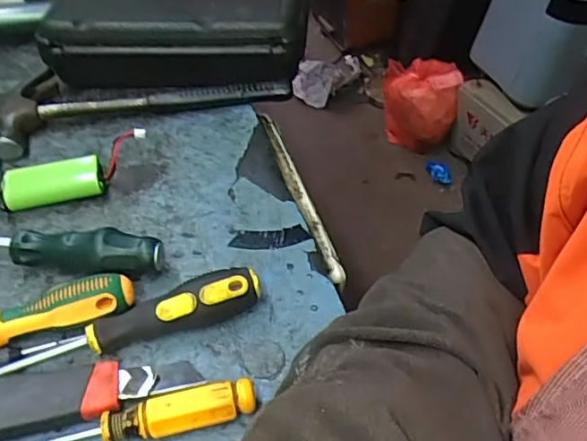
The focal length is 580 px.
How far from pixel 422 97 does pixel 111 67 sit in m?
1.244

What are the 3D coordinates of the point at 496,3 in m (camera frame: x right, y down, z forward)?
(0.536, -0.574, 1.493)

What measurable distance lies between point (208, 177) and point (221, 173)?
1.1 cm

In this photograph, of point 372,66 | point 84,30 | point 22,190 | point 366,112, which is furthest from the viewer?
point 372,66

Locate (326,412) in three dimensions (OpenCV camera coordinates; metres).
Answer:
(0.012, 0.072, 0.214)

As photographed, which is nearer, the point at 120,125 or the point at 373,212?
the point at 120,125

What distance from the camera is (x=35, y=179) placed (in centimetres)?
43.9

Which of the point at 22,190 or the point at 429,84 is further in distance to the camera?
the point at 429,84

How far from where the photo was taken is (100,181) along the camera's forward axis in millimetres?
446

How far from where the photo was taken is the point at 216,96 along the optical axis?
51.6cm

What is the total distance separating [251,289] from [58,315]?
11.3 cm

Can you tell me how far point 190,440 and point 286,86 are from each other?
0.320 metres

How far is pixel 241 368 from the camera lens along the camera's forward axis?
1.116ft

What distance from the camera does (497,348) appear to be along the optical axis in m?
0.265

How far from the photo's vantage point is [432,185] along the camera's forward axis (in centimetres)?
162.0

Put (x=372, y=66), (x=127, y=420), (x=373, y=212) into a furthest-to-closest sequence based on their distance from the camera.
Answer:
1. (x=372, y=66)
2. (x=373, y=212)
3. (x=127, y=420)

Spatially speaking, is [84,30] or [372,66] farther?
[372,66]

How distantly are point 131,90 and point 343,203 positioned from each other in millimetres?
1014

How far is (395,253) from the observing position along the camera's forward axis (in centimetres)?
142.8

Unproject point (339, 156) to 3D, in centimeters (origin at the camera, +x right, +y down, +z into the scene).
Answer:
(13.5, -18.7, 167.9)

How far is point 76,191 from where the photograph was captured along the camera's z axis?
0.440 meters

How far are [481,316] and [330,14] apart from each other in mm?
2075

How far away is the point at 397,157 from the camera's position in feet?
5.662
